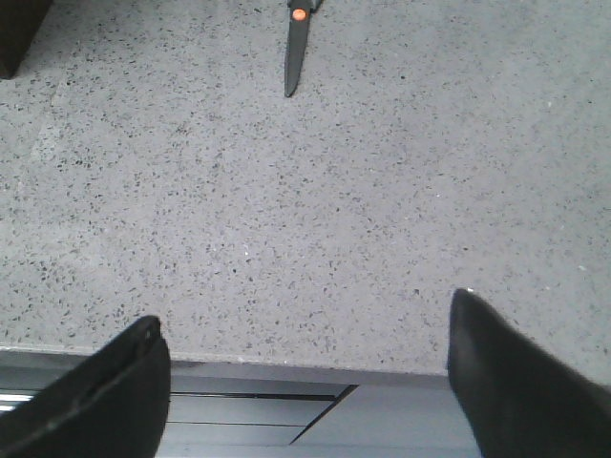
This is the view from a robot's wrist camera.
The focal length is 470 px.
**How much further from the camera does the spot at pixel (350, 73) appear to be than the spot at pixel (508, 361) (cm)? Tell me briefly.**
By about 26.6 centimetres.

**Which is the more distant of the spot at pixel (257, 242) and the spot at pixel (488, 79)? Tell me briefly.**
Probably the spot at pixel (488, 79).

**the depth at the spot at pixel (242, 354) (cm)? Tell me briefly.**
Maybe 24.0 centimetres.

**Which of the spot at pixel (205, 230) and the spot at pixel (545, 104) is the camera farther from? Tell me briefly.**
My answer is the spot at pixel (545, 104).

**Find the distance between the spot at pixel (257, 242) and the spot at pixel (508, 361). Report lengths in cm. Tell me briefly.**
Close to 19.7 centimetres.

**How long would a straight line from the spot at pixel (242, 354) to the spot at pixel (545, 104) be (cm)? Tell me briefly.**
Just about 29.5 centimetres.

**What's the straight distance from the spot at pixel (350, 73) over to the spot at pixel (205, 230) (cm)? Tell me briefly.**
Straight line: 16.8 centimetres.

